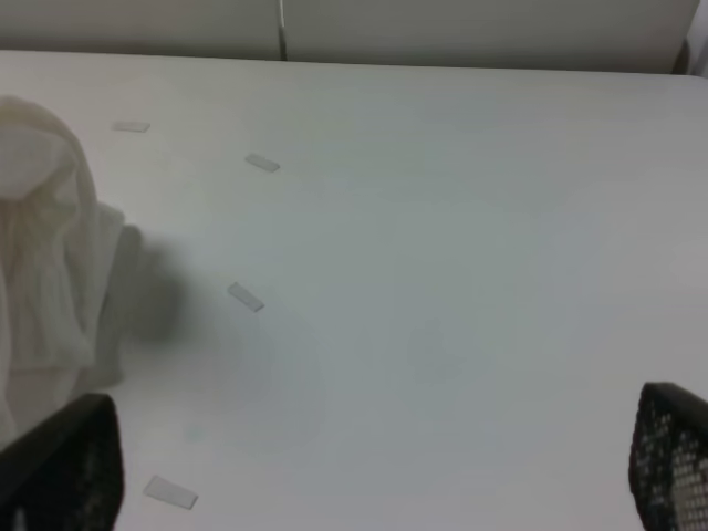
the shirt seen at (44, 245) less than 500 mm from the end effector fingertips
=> yes
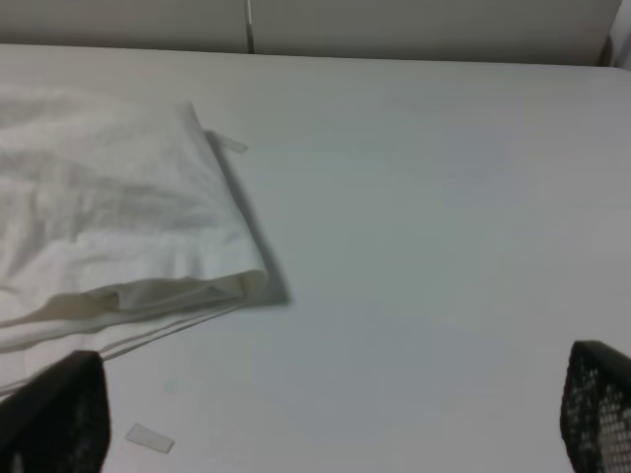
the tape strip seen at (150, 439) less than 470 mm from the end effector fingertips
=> yes
